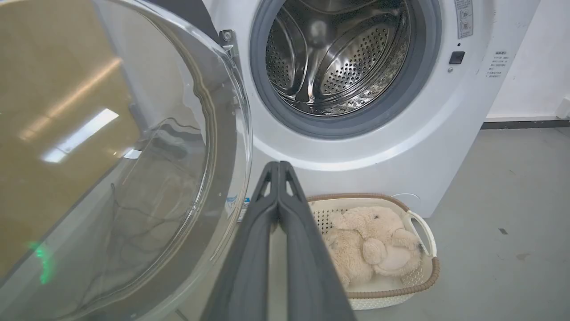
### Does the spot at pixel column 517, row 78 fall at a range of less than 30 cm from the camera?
No.

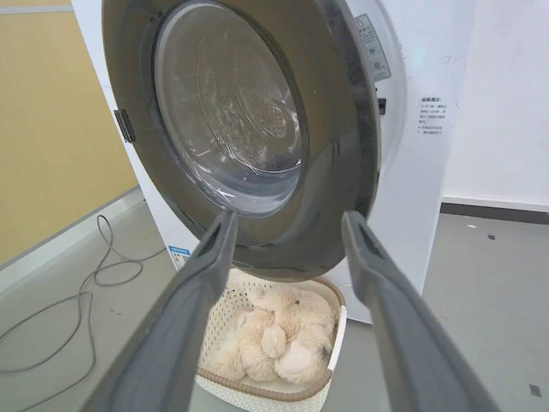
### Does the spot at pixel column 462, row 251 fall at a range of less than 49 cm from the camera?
No.

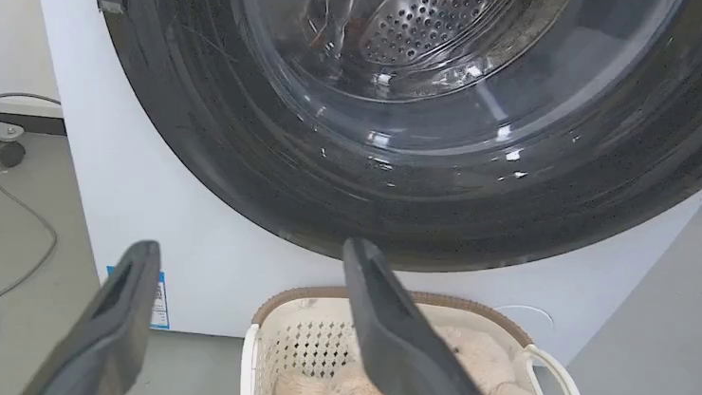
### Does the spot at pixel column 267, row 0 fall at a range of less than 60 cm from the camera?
Yes.

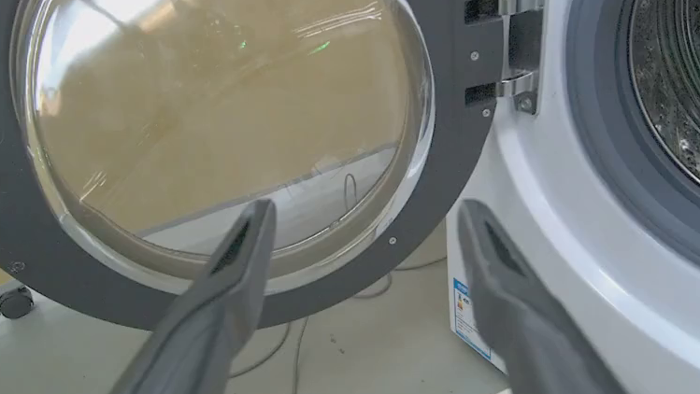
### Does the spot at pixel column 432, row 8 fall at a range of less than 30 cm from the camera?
No.

